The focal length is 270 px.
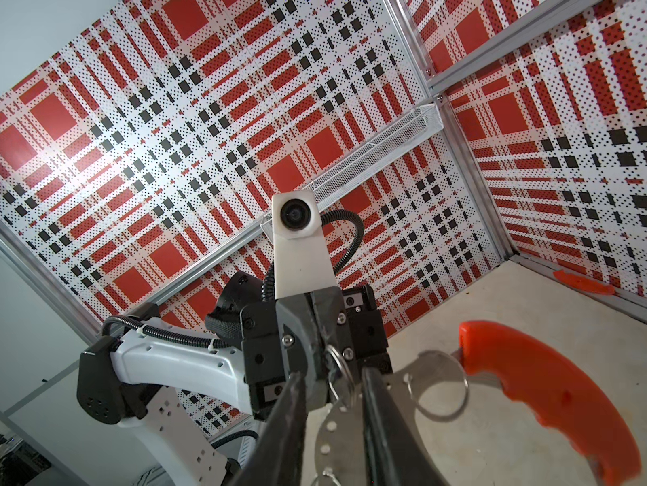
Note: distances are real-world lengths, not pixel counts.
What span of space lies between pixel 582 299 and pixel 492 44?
1.485ft

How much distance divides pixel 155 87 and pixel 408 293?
2.589 ft

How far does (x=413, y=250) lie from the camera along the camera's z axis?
0.746m

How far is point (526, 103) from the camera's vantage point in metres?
0.447

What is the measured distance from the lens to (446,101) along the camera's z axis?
0.625 meters

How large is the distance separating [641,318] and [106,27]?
3.686 ft

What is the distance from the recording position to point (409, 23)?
0.587m

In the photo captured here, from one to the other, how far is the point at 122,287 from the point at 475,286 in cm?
91.1

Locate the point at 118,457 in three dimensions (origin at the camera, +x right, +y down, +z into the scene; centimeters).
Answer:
(-63.6, 62.2, 88.3)

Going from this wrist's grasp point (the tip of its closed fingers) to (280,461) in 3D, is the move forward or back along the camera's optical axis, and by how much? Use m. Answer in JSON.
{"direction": "back", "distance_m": 0.034}

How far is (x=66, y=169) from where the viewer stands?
0.651 meters

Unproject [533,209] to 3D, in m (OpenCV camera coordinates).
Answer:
(0.464, -0.068, 0.581)

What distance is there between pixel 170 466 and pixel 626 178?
770 millimetres

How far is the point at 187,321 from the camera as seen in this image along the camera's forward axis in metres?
0.755

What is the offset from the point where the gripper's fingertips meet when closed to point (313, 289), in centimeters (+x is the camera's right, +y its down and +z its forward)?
(-1.0, -1.6, 11.0)

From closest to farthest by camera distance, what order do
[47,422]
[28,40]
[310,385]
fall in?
[310,385] < [28,40] < [47,422]

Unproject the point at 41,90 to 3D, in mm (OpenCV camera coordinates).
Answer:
(-614, -310, 611)

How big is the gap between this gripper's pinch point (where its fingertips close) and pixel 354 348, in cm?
11.3

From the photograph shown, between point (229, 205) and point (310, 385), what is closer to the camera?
point (310, 385)

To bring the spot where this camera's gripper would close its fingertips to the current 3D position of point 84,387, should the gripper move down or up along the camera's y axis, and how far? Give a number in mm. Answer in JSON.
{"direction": "down", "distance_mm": 116}

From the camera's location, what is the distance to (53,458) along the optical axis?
873 mm

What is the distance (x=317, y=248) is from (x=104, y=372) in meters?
0.318

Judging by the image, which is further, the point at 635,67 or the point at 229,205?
the point at 229,205

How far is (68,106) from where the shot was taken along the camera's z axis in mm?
621

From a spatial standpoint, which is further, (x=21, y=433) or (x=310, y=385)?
(x=21, y=433)

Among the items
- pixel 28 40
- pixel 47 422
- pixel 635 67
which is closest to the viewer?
pixel 635 67

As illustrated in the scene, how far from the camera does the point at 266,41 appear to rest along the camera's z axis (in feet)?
1.997
